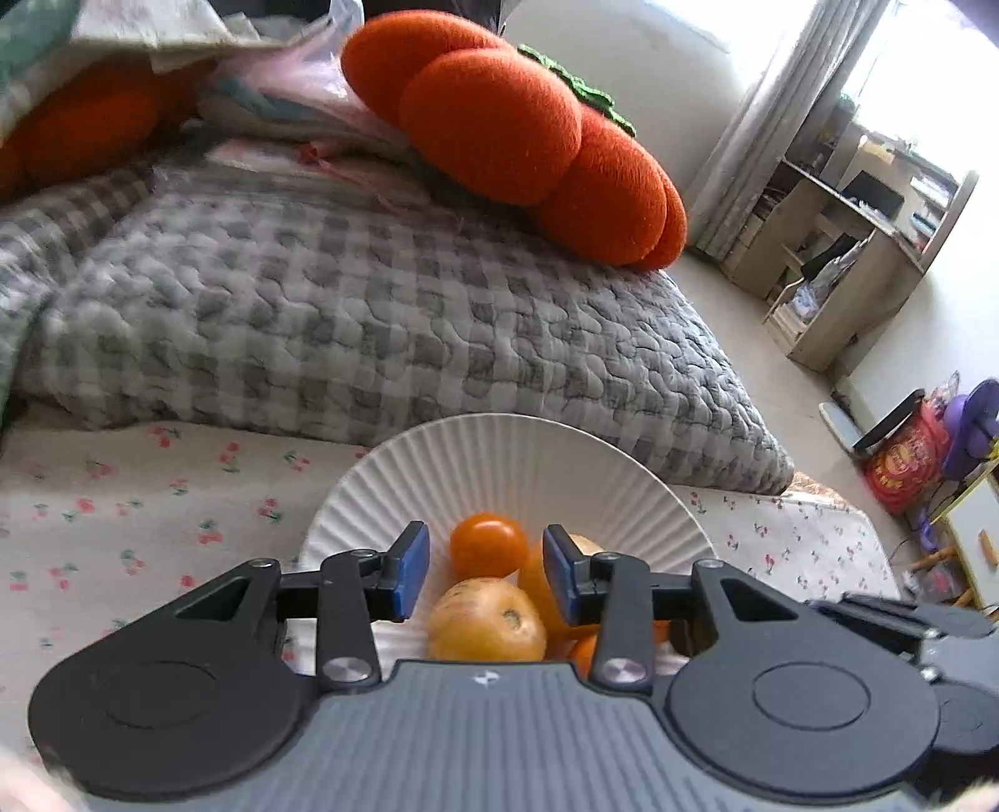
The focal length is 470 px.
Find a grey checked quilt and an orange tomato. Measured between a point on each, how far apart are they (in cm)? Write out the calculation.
Grey checked quilt: at (164, 292), depth ≈ 19.5 cm
Orange tomato: at (487, 542), depth ≈ 19.4 cm
Gap across the image ≈ 20.8 cm
Depth gap = 19.5 − 19.4 = 0.1 cm
Straight-line distance = √(gap across the image² + depth gap²) = √(20.8² + 0.1²) = 20.8 cm
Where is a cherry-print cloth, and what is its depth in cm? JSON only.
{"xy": [112, 523], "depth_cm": 17.1}
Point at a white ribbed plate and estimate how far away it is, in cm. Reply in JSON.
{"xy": [536, 472], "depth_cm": 24.3}
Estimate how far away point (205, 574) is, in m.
0.18
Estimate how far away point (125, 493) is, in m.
0.18
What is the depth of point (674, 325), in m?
0.34
